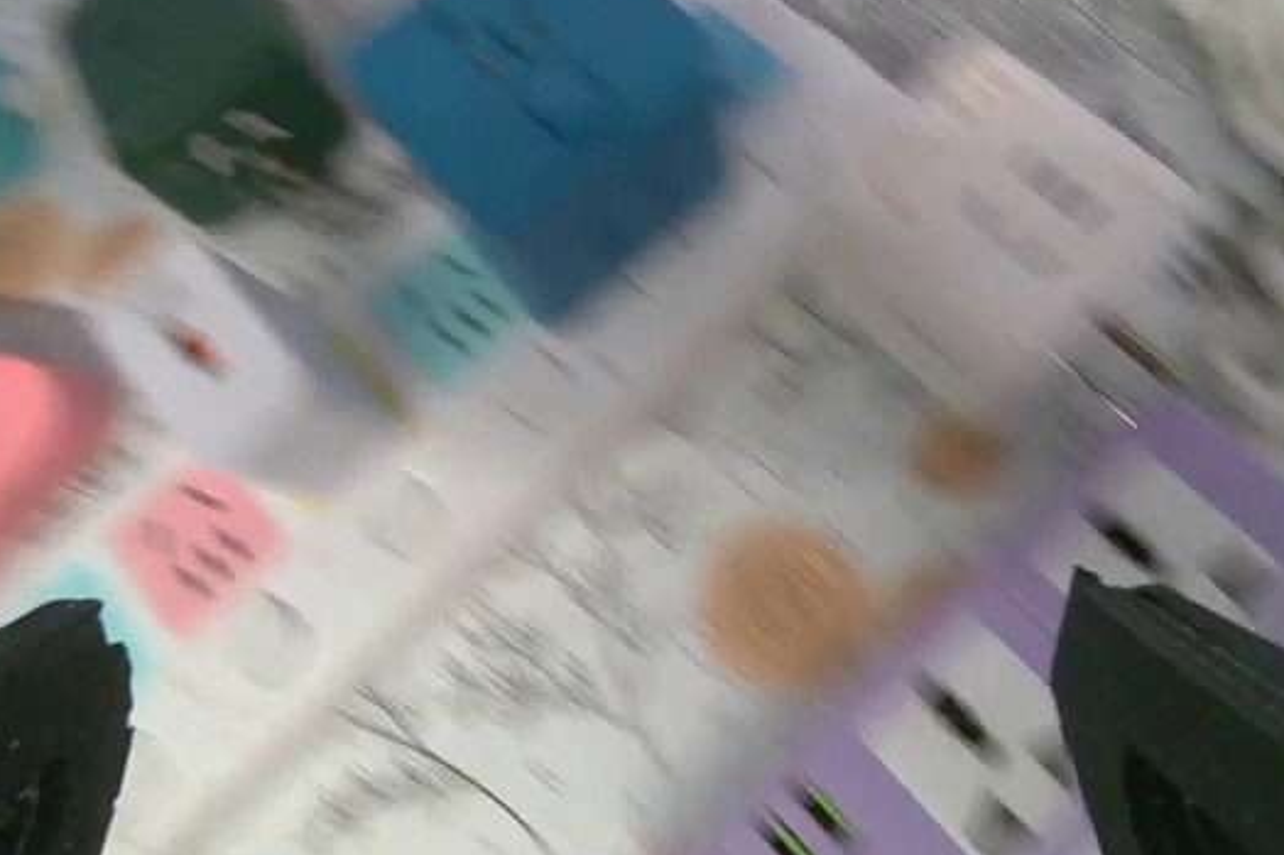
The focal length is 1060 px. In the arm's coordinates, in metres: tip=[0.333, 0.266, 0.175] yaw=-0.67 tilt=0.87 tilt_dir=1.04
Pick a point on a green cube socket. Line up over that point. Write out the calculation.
Green cube socket: pixel (216, 104)
Spot straight below the gripper: (745, 708)
Offset right in the picture: about -0.122 m
Offset up in the picture: about 0.143 m
Picture right, in the arm's axes = (cos(yaw), sin(yaw)) = (cos(-0.67), sin(-0.67)) = (0.784, -0.621)
Picture up, in the arm's axes = (-sin(yaw), cos(yaw)) = (0.621, 0.784)
Move = offset right * picture right + offset up * picture up = -0.122 * (0.784, -0.621) + 0.143 * (0.621, 0.784) = (-0.007, 0.188) m
Target = tip + move = (0.333, 0.266) + (-0.007, 0.188) = (0.326, 0.454) m
Distance to move = sqrt((-0.007)^2 + 0.188^2) = 0.188 m
Already lined up (within 0.02 m)? 0.188 >= 0.02, so no
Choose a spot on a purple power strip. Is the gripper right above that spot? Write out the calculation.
Purple power strip: pixel (929, 775)
Spot straight below the gripper: (745, 708)
Offset right in the picture: about 0.037 m
Offset up in the picture: about -0.013 m
Picture right, in the arm's axes = (cos(yaw), sin(yaw)) = (cos(-0.67), sin(-0.67)) = (0.784, -0.621)
Picture up, in the arm's axes = (-sin(yaw), cos(yaw)) = (0.621, 0.784)
Move = offset right * picture right + offset up * picture up = 0.037 * (0.784, -0.621) + (-0.013) * (0.621, 0.784) = (0.021, -0.033) m
Target = tip + move = (0.333, 0.266) + (0.021, -0.033) = (0.354, 0.233) m
Distance to move = sqrt(0.021^2 + (-0.033)^2) = 0.039 m
Lined up (within 0.02 m)? 0.039 >= 0.02, so no
